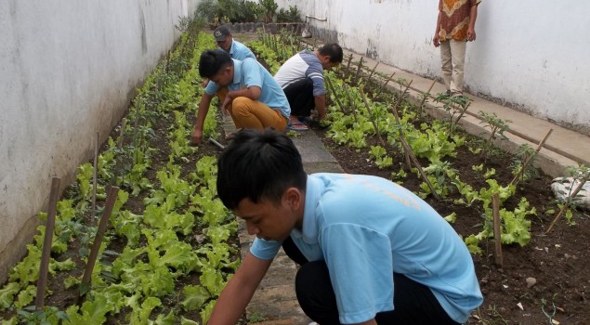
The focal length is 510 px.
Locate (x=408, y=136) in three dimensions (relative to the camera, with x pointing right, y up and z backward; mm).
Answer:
(1053, 237, -4750)

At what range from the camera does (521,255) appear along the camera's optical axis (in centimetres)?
309

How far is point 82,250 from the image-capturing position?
240 cm

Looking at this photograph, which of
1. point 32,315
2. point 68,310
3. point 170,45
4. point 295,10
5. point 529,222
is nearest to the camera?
point 32,315

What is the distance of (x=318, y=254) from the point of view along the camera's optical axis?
6.29 feet

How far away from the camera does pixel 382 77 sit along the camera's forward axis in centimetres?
786

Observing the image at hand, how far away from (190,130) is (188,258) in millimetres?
2971

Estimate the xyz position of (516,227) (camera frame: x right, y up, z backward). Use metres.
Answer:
(1.36, -0.40, -3.13)

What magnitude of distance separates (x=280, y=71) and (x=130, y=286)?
408 cm

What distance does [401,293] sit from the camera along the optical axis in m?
1.82

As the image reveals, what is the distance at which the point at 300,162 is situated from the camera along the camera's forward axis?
161cm

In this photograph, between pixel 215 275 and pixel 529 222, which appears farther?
pixel 529 222

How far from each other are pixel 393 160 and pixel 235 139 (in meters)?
3.38

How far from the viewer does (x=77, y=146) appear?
4.12m

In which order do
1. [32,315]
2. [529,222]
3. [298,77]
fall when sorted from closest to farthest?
[32,315] → [529,222] → [298,77]

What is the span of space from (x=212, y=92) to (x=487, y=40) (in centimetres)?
408

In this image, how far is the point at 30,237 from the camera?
3.08 metres

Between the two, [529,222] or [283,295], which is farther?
[529,222]

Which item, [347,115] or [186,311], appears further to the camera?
[347,115]

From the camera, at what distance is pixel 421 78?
29.1 feet

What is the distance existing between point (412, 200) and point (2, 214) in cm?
219

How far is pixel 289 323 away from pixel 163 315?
0.62 metres

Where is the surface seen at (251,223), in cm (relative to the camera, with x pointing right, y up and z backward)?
(-14, -19, -159)
